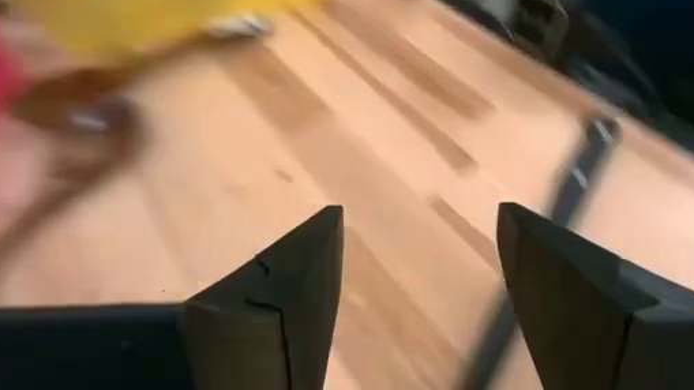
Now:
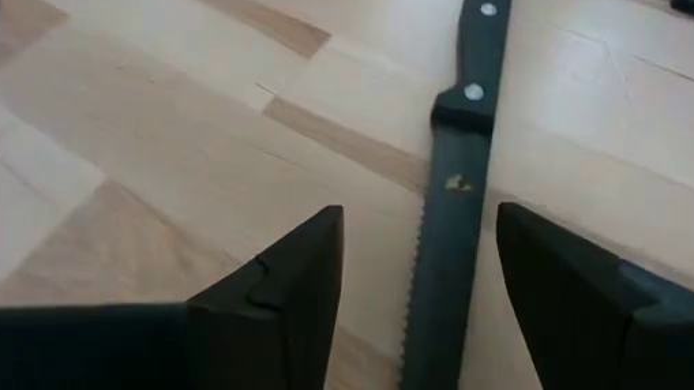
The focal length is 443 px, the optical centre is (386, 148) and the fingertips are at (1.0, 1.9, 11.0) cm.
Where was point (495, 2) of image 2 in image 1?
[587, 173]
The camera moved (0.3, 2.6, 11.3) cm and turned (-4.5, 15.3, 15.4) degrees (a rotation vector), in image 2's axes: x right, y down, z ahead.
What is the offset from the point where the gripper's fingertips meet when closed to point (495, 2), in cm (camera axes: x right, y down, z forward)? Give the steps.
In image 1: (587, 173)
Lens distortion: small
Without the rotation = (587, 173) rotated by (4.5, -15.3, -15.4) degrees = (454, 103)
Disparity in y = 103 - 2 = 101 px
Pixels from centre = 103 - 148 = -45 px
Depth = (focal length * move down - pixels from centre * move ahead) / disparity = (443 * 2.6 - (-45) * 11.3) / 101 = (1151.8 - (-508.5)) / 101 = 1660.3 / 101 = 16.4 cm
Right of the camera = (x - centre x) * depth / focal length = (495 - 386) * 16.4 / 443 = 4.0 cm
Down from the camera = (y - centre y) * depth / focal length = (2 - 148) * 16.4 / 443 = -5.4 cm
From the fingertips = (right, down, depth) - fingertips = (4.0, -5.4, 16.4) - (1.0, 1.9, 11.0) = (3.0, -7.3, 5.4) cm
Is that point where the fingertips would close? no
